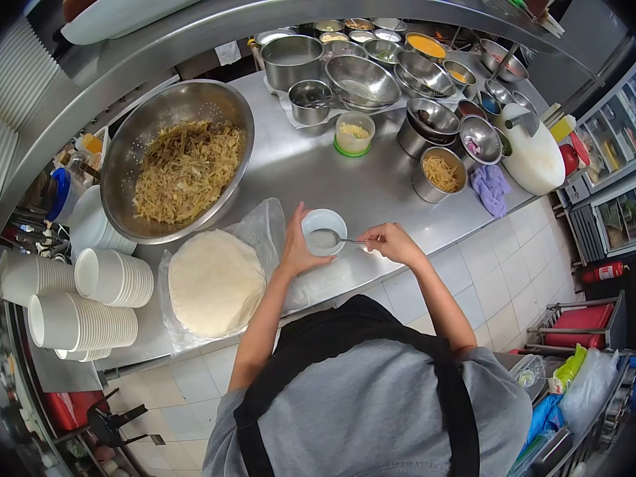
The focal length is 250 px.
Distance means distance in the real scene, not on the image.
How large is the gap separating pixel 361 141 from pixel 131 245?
705 mm

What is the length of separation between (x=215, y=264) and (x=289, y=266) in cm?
19.1

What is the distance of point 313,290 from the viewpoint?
55.4cm

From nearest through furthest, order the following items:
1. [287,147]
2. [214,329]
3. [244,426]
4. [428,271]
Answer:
[244,426] < [428,271] < [214,329] < [287,147]

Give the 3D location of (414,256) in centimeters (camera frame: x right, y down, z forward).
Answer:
(16.4, 3.1, 39.1)

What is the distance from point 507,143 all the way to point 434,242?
0.470 meters

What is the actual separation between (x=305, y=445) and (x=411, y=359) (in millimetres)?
140

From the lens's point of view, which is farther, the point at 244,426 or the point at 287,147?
the point at 287,147

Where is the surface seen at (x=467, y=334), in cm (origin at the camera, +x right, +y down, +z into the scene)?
(26.8, 17.0, 35.3)

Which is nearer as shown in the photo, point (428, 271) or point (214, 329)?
point (428, 271)

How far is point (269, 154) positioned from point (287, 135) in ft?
0.256

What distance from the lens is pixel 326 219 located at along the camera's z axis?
1.766 feet

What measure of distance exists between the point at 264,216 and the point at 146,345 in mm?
518

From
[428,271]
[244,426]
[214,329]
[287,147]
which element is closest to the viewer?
[244,426]

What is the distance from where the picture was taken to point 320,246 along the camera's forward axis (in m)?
0.526

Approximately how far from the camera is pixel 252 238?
22.46 inches

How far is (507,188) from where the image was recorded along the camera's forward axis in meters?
0.633

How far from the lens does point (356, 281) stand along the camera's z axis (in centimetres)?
57.3

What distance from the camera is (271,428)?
0.185 m

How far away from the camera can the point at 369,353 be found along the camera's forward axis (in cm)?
24.2

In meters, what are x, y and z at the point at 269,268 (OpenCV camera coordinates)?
(-0.111, 0.069, 0.554)

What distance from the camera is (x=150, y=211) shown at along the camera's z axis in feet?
1.459
